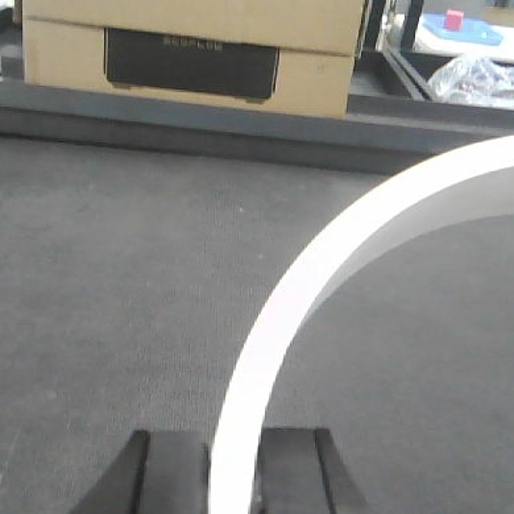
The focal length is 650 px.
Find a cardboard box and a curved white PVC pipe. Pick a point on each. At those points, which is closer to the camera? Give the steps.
Cardboard box: pixel (168, 66), depth: about 93.0 cm
Curved white PVC pipe: pixel (386, 218), depth: about 14.3 cm
Comparison: 14.3 < 93.0
Closer to the camera: curved white PVC pipe
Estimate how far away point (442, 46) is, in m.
2.08
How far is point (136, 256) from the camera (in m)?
0.71
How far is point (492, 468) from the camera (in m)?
0.49
